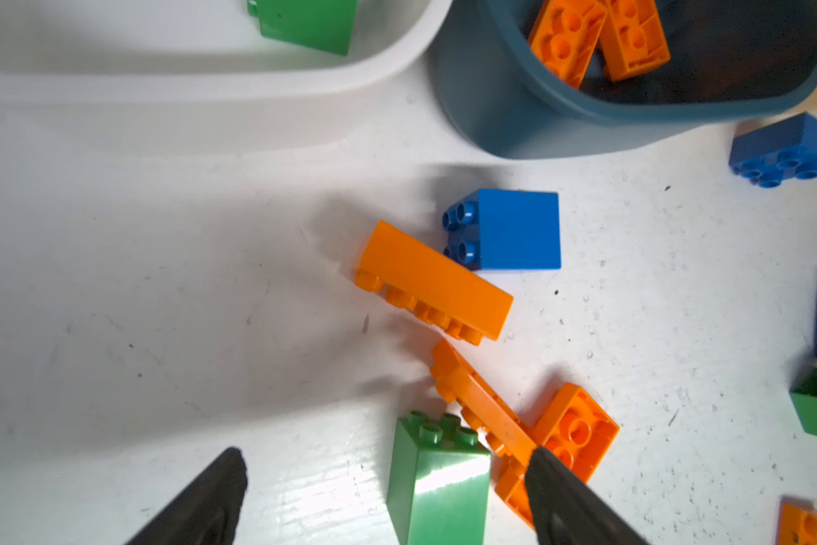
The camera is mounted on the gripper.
Operator: Pushed sideways the short way to the frame's border, which border does the teal container @ (752,50) hit, left or right?
Robot: right
Operator: Taking the blue brick @ (501,224) as zero, is the gripper's sideways error toward the camera's left or right?
Robot: left
